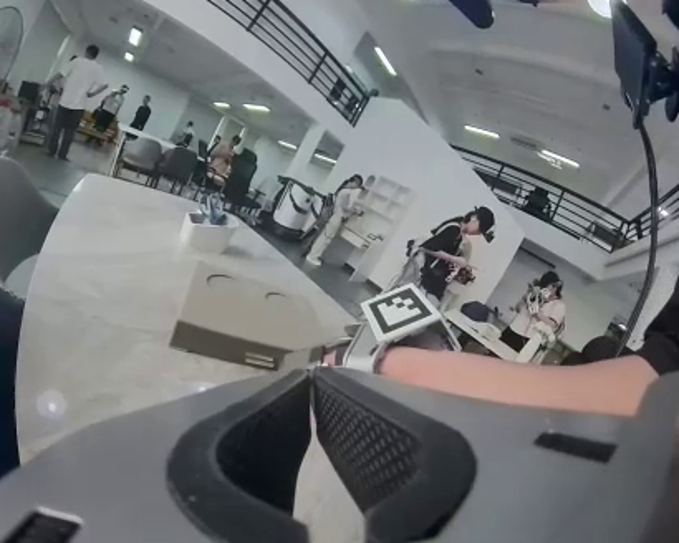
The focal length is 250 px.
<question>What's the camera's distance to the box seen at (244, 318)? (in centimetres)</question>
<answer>35.5 centimetres</answer>
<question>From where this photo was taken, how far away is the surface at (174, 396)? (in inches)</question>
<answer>9.0 inches</answer>
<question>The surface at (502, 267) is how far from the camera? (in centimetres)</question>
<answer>343.5 centimetres</answer>
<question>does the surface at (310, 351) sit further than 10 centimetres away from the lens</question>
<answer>yes</answer>
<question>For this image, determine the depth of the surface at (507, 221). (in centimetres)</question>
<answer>336.8 centimetres</answer>
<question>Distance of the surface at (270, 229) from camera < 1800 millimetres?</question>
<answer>no</answer>
